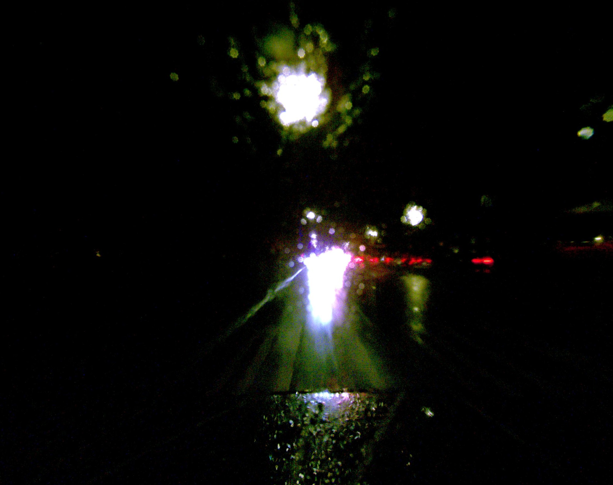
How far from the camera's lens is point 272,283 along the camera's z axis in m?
14.8

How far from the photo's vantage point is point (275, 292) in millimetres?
11617

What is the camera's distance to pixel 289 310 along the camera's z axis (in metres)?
8.09

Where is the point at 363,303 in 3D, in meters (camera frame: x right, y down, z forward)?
(1.95, 2.10, 8.97)

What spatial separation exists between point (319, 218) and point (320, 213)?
1.53 meters

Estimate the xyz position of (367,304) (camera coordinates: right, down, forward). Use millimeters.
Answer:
(2080, 2098, 8832)

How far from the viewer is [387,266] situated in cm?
3112

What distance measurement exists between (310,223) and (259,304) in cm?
4074

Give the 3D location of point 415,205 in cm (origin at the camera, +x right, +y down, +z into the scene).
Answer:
(3285, -1118, 7955)

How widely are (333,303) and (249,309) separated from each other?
309 cm

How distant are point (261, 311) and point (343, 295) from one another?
4.14m

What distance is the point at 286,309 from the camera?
8237 millimetres

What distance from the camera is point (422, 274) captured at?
18232mm

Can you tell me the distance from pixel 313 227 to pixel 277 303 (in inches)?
1590

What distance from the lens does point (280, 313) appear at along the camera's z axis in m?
7.79

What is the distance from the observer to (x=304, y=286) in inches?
585

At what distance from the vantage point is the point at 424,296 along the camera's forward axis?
1012 cm
